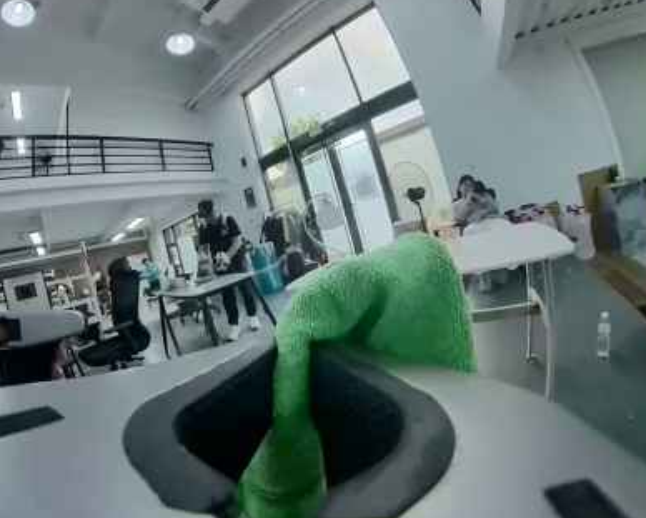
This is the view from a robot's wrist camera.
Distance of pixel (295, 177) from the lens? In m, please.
4.86 m
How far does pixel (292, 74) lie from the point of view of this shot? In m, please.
4.31 m
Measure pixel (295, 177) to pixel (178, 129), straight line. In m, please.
3.06 m
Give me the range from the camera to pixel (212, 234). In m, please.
2.58 m
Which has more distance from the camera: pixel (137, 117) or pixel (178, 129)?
pixel (178, 129)
